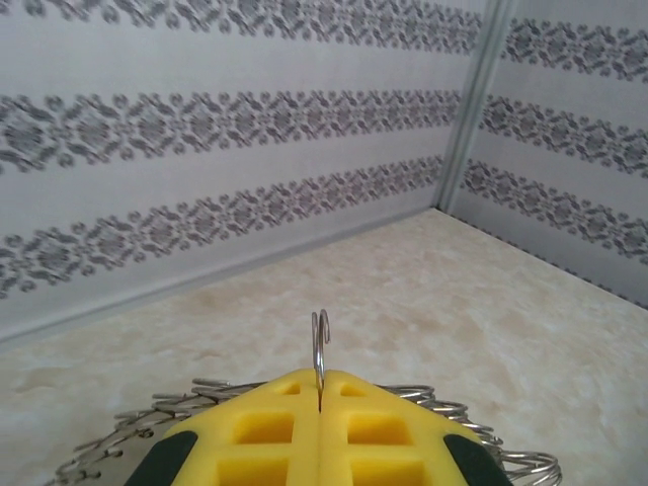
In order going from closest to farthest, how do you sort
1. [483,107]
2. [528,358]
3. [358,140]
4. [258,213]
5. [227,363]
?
1. [227,363]
2. [528,358]
3. [258,213]
4. [358,140]
5. [483,107]

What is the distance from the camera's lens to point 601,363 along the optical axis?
1.621 feet

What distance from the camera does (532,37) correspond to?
711 millimetres

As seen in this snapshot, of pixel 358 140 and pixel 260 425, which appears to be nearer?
pixel 260 425

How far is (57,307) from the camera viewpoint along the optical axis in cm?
45.5

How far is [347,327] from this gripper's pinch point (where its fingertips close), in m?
0.412

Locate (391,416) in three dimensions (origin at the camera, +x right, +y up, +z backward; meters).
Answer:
(0.013, -0.031, -0.071)

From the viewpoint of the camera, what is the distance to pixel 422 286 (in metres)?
0.597

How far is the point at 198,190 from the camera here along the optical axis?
51.6 cm

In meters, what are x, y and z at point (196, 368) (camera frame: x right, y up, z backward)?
(-0.125, -0.127, -0.414)

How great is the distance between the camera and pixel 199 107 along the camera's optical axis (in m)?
0.470

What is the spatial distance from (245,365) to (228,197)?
0.771 feet

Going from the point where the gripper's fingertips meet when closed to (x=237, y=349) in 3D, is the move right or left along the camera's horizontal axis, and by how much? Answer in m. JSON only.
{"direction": "left", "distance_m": 0.090}

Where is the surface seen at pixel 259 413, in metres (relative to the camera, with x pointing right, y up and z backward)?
(-0.010, -0.030, -0.072)

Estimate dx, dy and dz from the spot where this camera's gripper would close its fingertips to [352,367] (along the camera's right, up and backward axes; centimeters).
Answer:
(3.9, -9.9, -34.7)

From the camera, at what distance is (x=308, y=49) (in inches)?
20.84

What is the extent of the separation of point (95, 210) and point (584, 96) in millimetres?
773

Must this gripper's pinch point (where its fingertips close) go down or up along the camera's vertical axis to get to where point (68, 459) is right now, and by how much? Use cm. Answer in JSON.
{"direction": "down", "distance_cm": 13.8}

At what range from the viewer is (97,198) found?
1.436 ft

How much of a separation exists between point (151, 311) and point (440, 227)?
0.550 metres

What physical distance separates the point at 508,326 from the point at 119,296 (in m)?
0.512

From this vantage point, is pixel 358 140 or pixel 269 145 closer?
pixel 269 145

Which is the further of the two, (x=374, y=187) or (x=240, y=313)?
(x=374, y=187)

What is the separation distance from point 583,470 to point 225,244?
486mm

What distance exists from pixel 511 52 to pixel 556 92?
116 millimetres

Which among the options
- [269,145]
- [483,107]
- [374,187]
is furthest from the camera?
[483,107]

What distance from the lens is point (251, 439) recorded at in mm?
74
